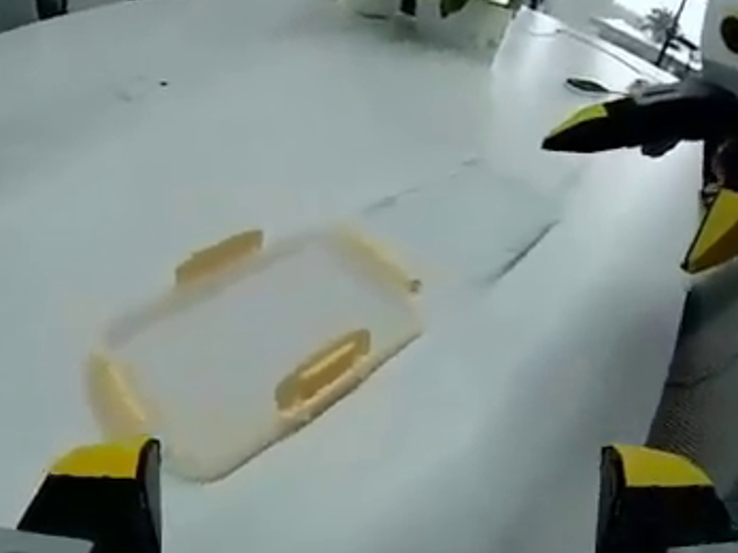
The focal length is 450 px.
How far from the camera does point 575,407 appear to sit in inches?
9.83

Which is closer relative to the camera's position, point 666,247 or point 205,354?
point 205,354

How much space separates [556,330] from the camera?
29.5cm

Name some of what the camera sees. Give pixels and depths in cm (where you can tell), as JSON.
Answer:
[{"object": "white table", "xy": [30, 171], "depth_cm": 32.0}, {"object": "clear plastic food container", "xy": [260, 347]}]

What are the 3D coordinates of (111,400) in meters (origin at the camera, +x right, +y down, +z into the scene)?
(-0.131, 0.066, 0.198)

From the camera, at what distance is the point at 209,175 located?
0.356 meters

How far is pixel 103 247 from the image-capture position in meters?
0.276

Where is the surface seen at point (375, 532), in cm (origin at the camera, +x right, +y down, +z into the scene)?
(0.2, 11.9, 18.5)

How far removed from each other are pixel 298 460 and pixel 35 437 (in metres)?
0.142

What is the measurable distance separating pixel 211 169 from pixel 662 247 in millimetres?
451

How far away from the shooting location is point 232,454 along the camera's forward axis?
199 mm

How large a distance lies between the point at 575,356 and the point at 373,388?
0.142 m

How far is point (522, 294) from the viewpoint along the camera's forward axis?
316 mm

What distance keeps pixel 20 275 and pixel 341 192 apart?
262 millimetres

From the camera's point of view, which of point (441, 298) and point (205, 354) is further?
point (441, 298)

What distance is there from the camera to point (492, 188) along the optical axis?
1.367ft

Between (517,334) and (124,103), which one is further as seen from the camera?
(124,103)

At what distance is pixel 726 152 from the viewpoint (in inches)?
8.44
